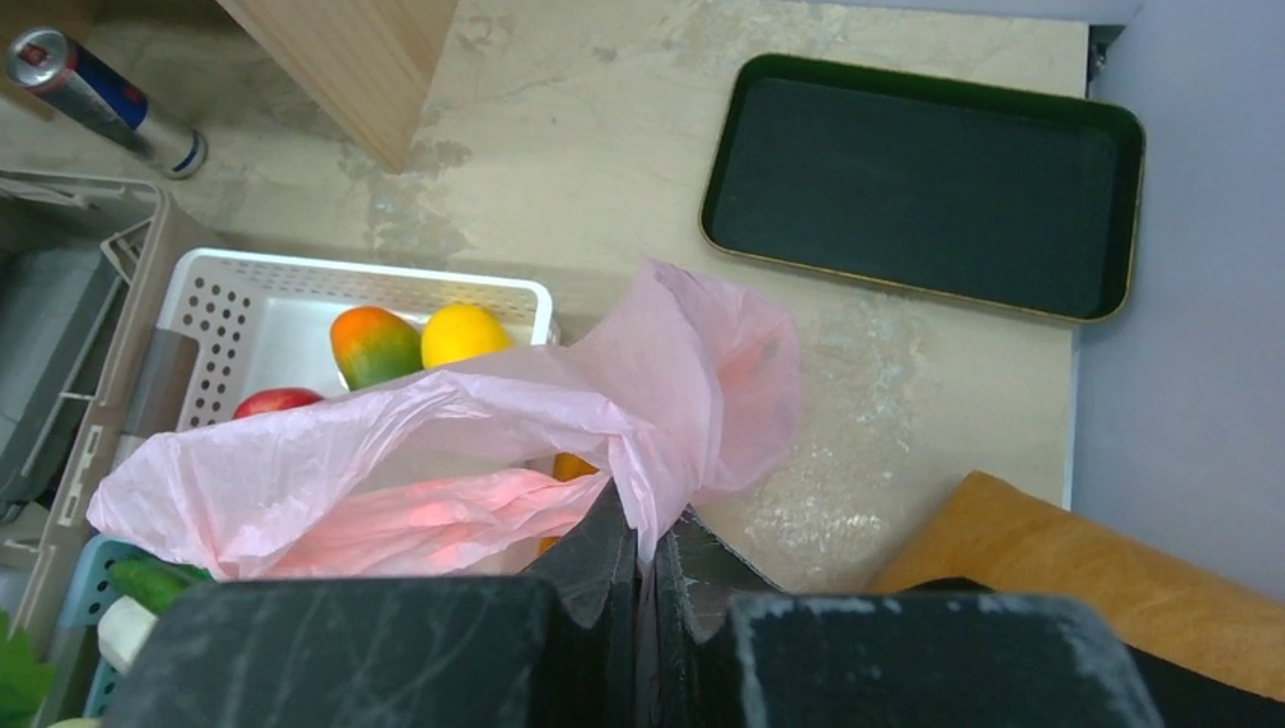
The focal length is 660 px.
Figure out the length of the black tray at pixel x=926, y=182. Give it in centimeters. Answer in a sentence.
The overall length of the black tray at pixel x=926, y=182 works out to 32cm.
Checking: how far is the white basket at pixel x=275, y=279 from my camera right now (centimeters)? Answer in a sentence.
The estimated depth of the white basket at pixel x=275, y=279 from the camera is 52cm.
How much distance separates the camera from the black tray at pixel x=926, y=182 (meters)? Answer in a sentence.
The distance between the lens and the black tray at pixel x=926, y=182 is 0.52m.
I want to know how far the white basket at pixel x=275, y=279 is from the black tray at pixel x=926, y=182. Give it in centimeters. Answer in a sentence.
The estimated distance from the black tray at pixel x=926, y=182 to the white basket at pixel x=275, y=279 is 53cm.
